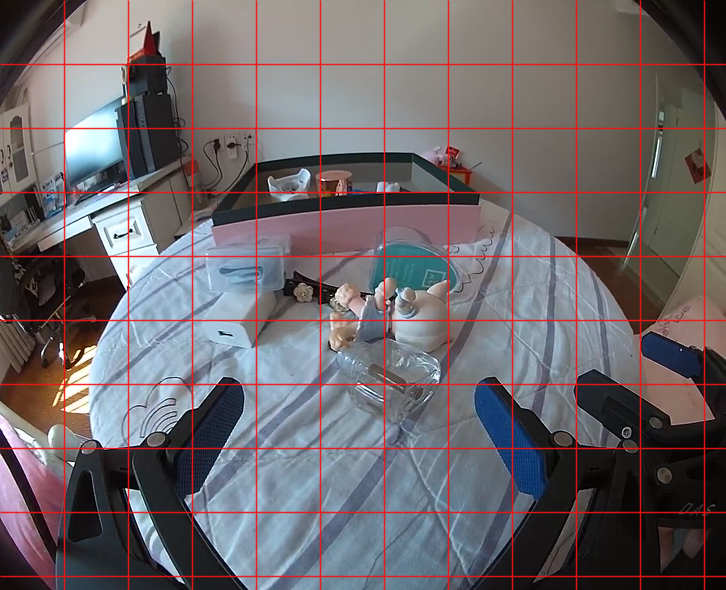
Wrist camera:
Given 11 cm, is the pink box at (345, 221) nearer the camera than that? no
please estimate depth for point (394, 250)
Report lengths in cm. about 19.5 cm
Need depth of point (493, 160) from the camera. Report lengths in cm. about 137.8 cm
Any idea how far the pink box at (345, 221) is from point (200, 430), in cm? about 22.5 cm
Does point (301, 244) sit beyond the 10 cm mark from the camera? yes
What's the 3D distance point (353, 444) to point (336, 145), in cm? about 140.6 cm
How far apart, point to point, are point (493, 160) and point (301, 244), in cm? about 160.4 cm
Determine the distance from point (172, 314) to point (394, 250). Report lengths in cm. about 19.3 cm
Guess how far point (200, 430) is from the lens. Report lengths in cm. about 7.2 cm
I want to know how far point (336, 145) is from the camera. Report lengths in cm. about 124.9 cm
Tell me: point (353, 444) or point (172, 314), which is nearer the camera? point (353, 444)
